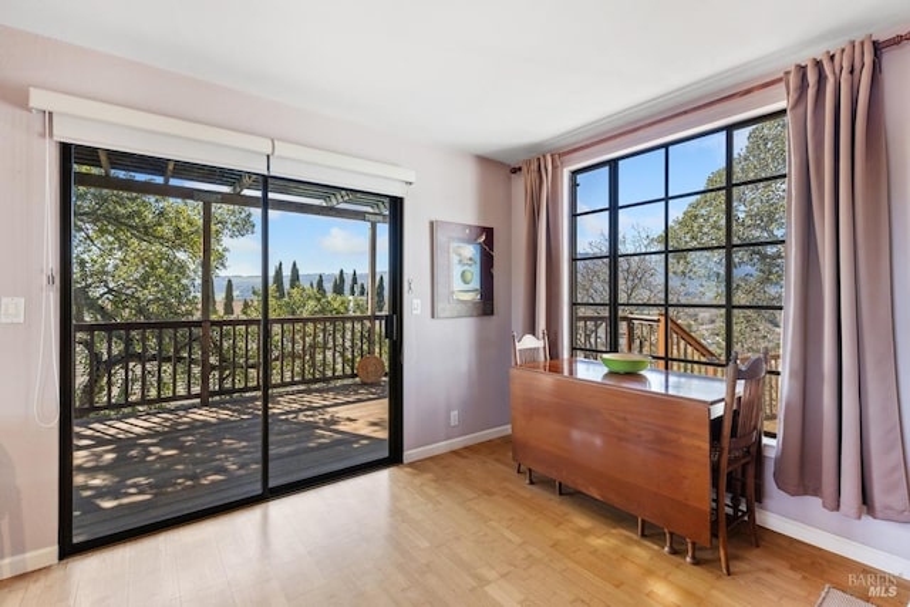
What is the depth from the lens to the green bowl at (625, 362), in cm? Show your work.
Edge pixels: (601, 362), (650, 362)
Physical size across the line of sight ≈ 29.4 cm
Apparent size = 650 − 601 = 49 px
Focal length ≈ 420 px
Distance = focal length × physical size / apparent size = 420 × 29.4 / 49 = 252.0 cm
